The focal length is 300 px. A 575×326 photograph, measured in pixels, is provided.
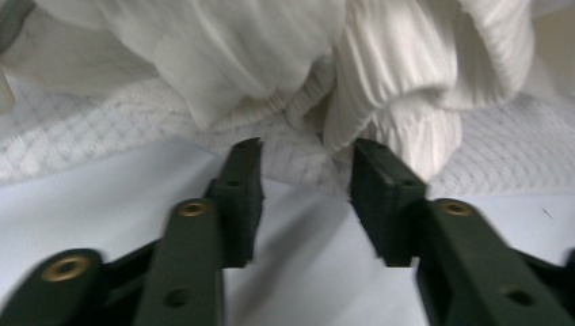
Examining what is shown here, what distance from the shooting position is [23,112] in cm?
10.5

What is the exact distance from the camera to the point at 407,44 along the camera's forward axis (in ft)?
0.26

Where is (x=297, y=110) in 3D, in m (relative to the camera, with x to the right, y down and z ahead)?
(0.004, -0.018, 0.103)

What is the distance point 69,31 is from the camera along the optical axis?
0.356 feet

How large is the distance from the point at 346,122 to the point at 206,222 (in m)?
0.05

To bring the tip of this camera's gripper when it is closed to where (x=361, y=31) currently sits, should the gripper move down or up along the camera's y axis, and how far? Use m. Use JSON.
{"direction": "up", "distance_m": 0.036}

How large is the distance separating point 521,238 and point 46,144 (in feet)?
0.61

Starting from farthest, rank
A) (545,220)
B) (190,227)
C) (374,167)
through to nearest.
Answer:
(545,220) → (374,167) → (190,227)

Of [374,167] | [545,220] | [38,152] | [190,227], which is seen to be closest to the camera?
[190,227]

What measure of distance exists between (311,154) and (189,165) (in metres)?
0.04

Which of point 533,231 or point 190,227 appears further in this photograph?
point 533,231

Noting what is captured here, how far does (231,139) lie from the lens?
10.7cm

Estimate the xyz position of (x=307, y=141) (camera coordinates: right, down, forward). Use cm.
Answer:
(0.7, -0.8, 10.9)

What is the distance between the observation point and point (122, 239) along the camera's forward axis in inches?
3.70

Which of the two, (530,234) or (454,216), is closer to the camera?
(454,216)

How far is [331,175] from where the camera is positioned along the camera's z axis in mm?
105

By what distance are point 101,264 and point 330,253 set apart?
71mm

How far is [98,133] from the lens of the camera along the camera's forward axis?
10.8cm

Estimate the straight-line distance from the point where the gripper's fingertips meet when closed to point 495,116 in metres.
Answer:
0.10

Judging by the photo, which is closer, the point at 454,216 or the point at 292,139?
the point at 454,216

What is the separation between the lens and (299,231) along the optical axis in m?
0.10

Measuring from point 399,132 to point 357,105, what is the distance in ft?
0.07

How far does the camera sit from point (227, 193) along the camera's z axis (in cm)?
7.1

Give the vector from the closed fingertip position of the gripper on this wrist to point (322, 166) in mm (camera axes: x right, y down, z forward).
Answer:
(2, -1, -6)

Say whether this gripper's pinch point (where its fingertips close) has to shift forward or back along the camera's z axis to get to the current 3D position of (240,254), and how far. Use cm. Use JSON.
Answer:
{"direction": "back", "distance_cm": 3.8}

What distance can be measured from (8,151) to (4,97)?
0.77 inches

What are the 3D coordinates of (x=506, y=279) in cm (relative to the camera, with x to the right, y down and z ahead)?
(3.7, 2.0, 5.0)
